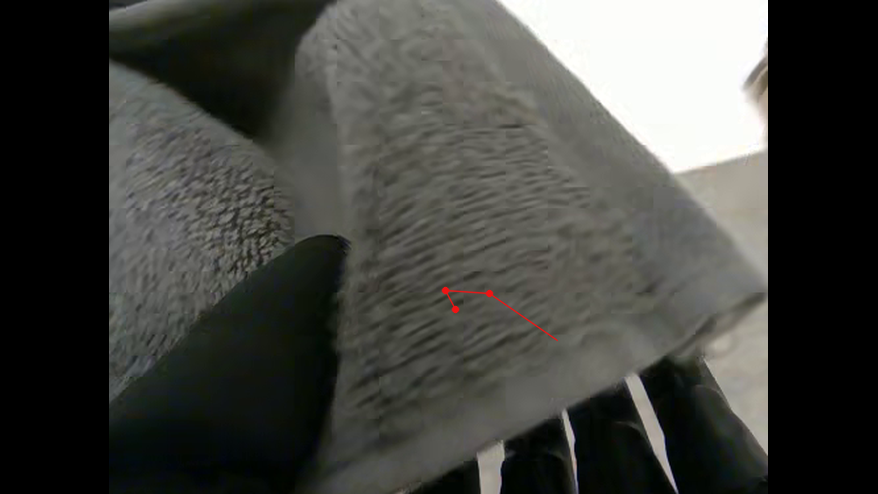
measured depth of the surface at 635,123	17 inches
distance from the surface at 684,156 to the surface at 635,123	6 inches
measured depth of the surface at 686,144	20 inches
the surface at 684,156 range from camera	22 inches
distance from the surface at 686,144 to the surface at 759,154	6 inches
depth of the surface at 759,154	24 inches
